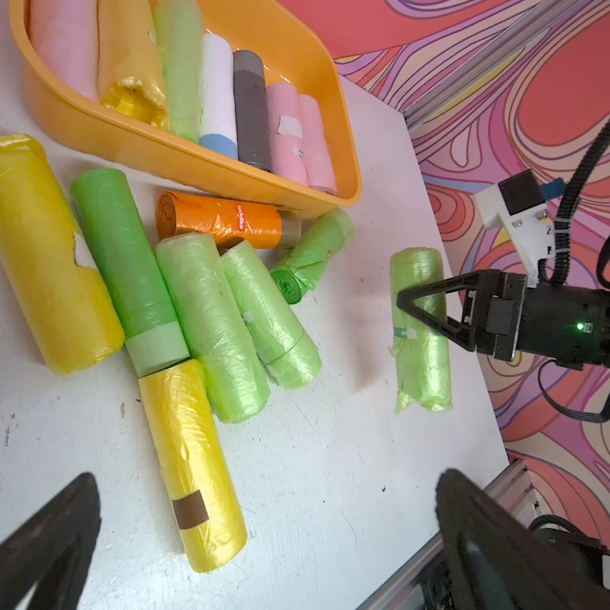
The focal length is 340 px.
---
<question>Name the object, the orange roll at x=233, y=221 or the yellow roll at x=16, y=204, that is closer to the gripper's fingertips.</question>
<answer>yellow roll</answer>
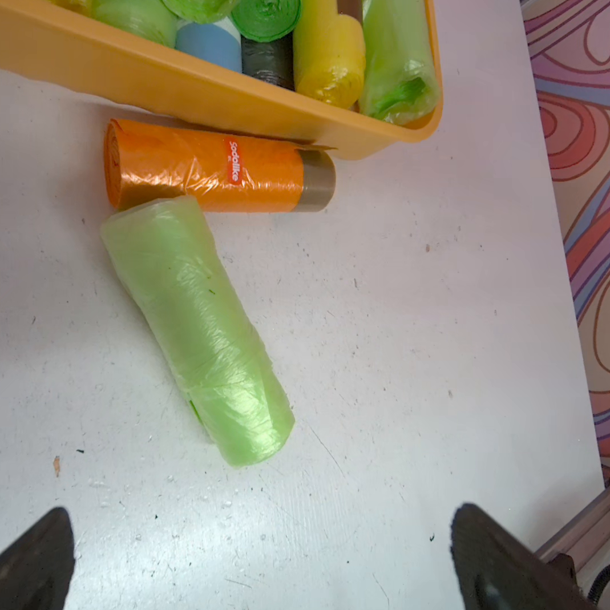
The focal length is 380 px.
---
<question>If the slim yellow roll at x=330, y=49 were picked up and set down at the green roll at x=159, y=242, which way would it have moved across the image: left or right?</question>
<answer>left</answer>
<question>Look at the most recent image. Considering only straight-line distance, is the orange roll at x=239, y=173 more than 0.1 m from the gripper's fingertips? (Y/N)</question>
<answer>Y</answer>
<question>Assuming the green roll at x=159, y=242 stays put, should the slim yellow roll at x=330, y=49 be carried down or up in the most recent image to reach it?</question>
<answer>down</answer>
